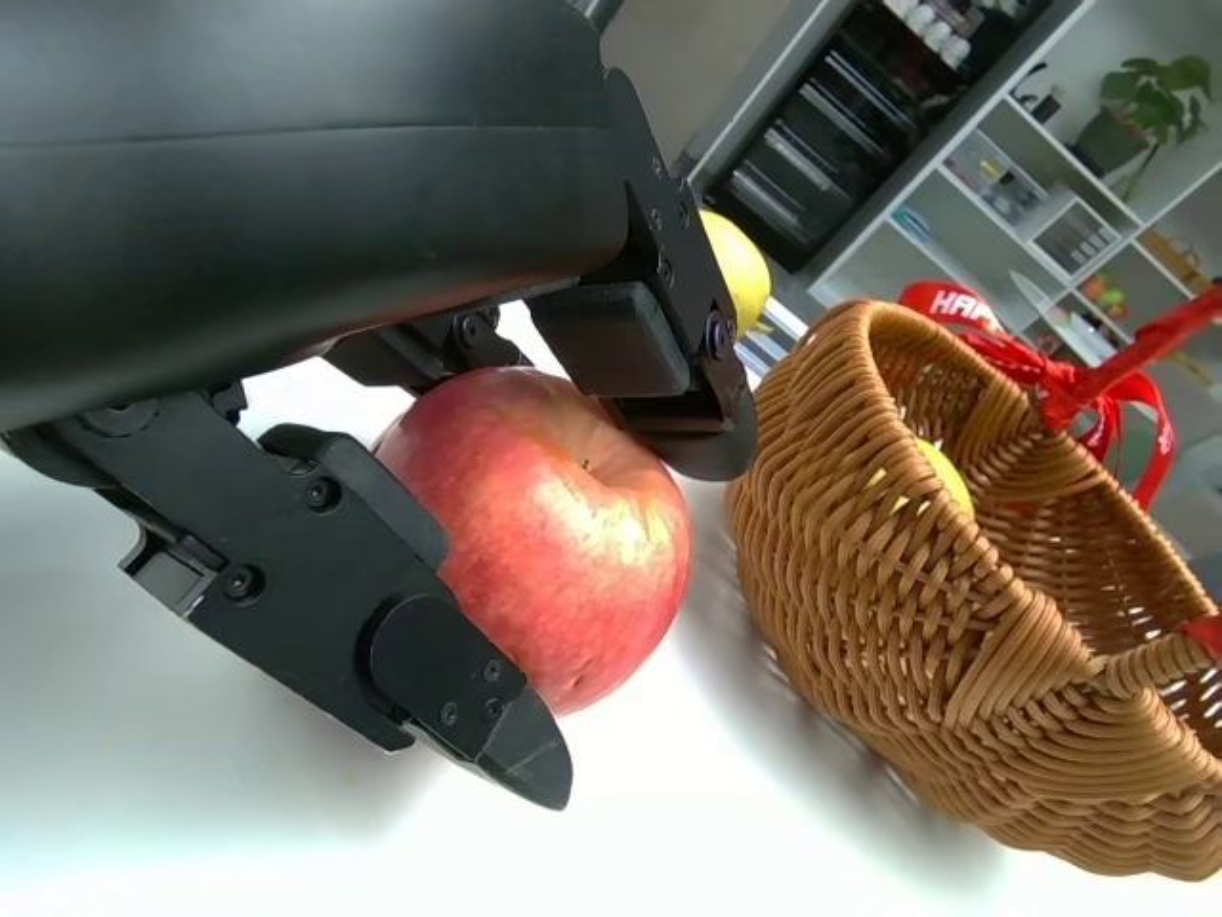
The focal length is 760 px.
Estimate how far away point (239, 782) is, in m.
0.131
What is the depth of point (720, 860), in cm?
18.1
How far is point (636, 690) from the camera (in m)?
0.201
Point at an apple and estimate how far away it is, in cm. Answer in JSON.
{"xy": [562, 514], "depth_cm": 13.6}
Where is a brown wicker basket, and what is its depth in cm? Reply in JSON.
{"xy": [1003, 650], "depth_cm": 17.1}
